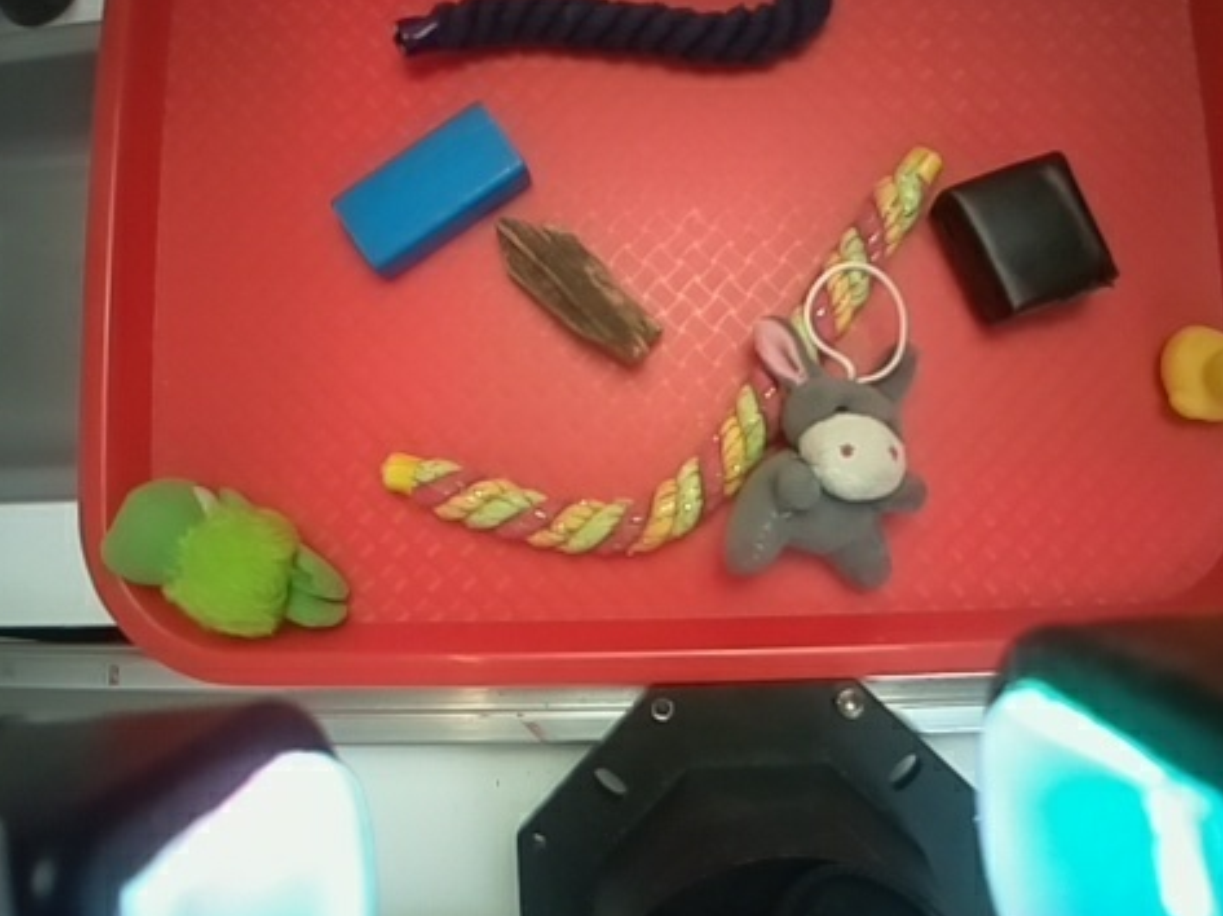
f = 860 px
End to end, the wood chip at pixel (580, 288) spans about 66 millimeters.
The real-world distance between the red tray at pixel (676, 648) and the blue block at pixel (427, 185) is approximately 172 millimeters.
The blue block at pixel (427, 185) measures 31 millimeters across.
The maximum extent of the blue block at pixel (427, 185) is roughly 62 millimeters.
